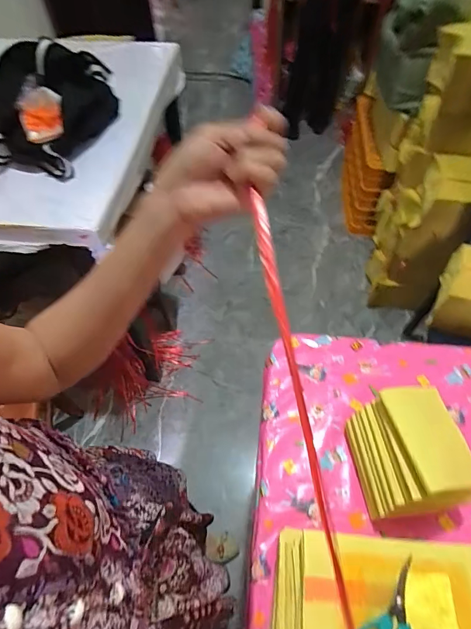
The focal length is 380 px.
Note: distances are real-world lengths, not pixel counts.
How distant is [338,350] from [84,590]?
614 mm

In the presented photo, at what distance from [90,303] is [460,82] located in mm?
1315

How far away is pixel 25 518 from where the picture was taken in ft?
0.67

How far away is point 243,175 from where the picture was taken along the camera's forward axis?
30.9cm

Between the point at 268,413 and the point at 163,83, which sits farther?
the point at 163,83

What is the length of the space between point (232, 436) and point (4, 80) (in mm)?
1250

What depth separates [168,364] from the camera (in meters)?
1.58

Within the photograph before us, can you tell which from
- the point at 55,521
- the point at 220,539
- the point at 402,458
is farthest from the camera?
the point at 220,539

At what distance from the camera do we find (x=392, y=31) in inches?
55.94

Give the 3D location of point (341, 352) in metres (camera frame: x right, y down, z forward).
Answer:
(0.213, 0.077, 0.752)

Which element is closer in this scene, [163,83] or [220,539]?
[220,539]

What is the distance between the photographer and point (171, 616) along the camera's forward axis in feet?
1.22

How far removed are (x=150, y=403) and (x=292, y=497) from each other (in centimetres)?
98.1

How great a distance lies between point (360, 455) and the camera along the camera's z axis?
0.61m

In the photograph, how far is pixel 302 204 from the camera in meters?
2.08

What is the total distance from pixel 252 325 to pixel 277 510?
1071mm

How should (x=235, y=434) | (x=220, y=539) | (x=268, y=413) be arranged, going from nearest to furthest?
(x=268, y=413)
(x=220, y=539)
(x=235, y=434)

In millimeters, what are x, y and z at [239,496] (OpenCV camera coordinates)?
(14, 623, 1265)

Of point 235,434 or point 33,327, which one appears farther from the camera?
point 235,434

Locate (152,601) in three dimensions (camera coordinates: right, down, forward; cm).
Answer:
(-8.3, 28.7, 36.4)

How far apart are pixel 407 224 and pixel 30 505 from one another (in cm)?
140.6

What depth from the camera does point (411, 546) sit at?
459mm

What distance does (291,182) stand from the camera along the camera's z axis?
78.73 inches
